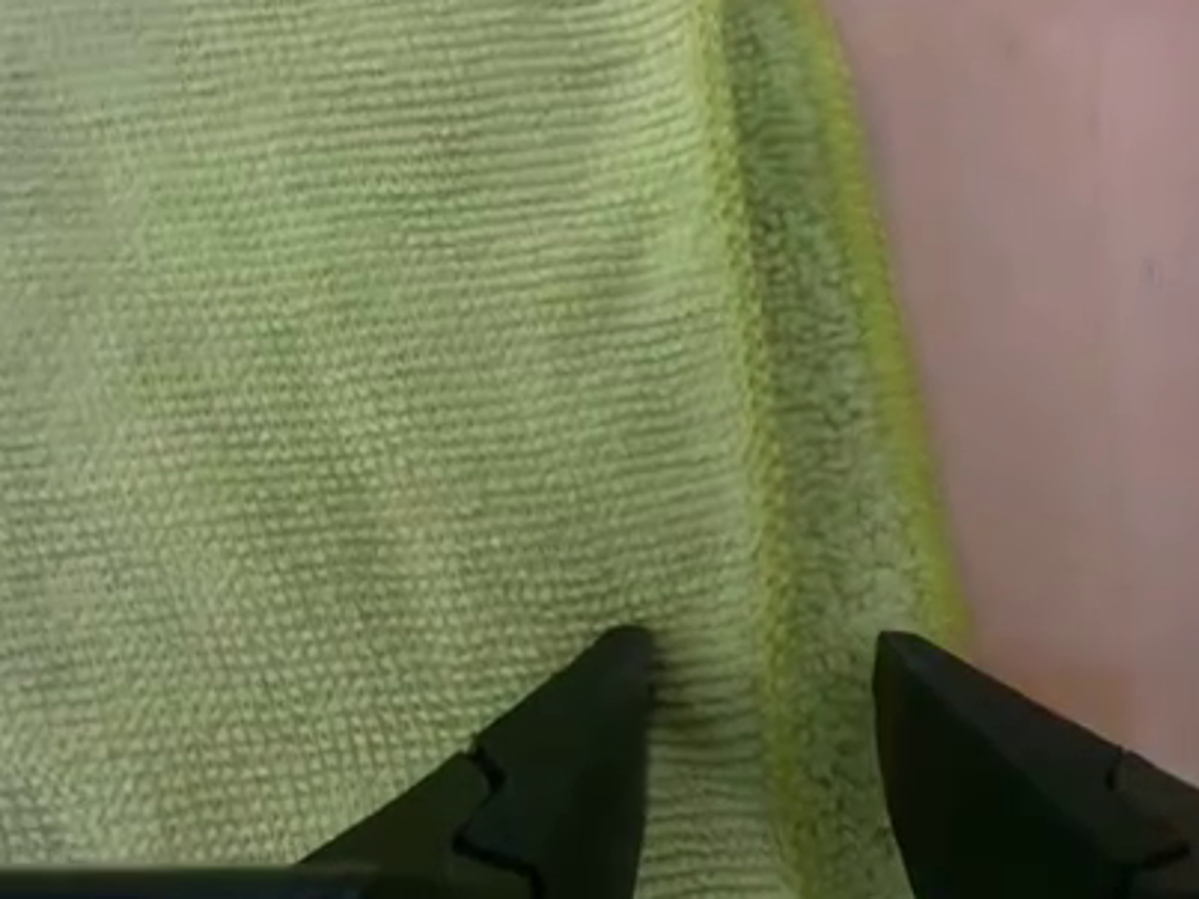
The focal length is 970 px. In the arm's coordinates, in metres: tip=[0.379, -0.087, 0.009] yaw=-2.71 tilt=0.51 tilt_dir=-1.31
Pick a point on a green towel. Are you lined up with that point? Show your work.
Green towel: at (313, 355)
Where the gripper would land: (763, 671)
Gap right in the image ≈ -0.051 m
Gap up in the image ≈ 0.035 m
Image right, in the arm's axes = (cos(yaw), sin(yaw)) = (cos(-2.71), sin(-2.71)) = (-0.908, -0.418)
Image up, in the arm's axes = (-sin(yaw), cos(yaw)) = (0.418, -0.908)
Move = gap right × image right + gap up × image up = -0.051 × (-0.908, -0.418) + 0.035 × (0.418, -0.908) = (0.061, -0.010) m
Goal = tip + move = (0.379, -0.087) + (0.061, -0.010) = (0.440, -0.097) m
Distance to move = √(0.061² + (-0.010)²) = 0.062 m
Lined up (within 0.02 m)? 0.062 ≥ 0.02, so no
